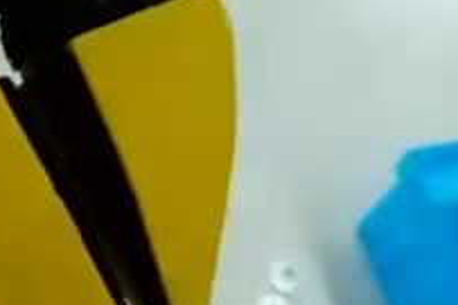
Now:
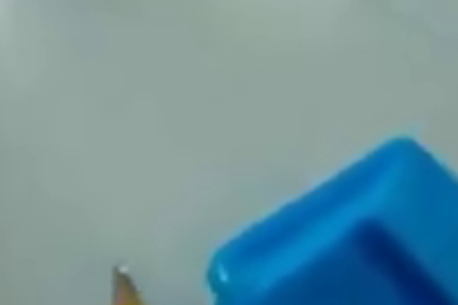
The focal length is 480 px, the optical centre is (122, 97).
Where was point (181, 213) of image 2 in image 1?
[344, 133]
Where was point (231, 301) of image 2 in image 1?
[405, 195]
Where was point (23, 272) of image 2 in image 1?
hidden
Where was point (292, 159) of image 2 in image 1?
[430, 126]
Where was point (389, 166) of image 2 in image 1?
out of view
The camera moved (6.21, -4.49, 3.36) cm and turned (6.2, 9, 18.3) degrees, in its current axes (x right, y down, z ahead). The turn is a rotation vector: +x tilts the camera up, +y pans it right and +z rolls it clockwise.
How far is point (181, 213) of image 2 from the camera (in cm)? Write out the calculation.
Match in image 1: (344, 133)
Lens distortion: too large to triangulate
Estimated depth ≈ 23.7 cm
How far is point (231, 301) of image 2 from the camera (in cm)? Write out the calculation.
Match in image 1: (405, 195)
Lens distortion: too large to triangulate
Estimated depth ≈ 15.1 cm
